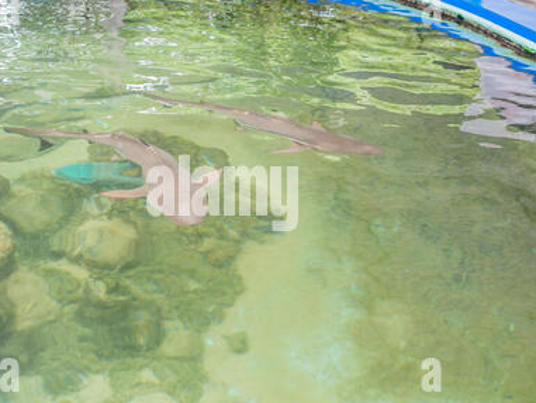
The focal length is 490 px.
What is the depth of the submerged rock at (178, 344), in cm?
231.2
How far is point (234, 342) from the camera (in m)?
2.32
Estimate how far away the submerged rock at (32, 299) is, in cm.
255.5
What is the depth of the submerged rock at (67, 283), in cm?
270.1
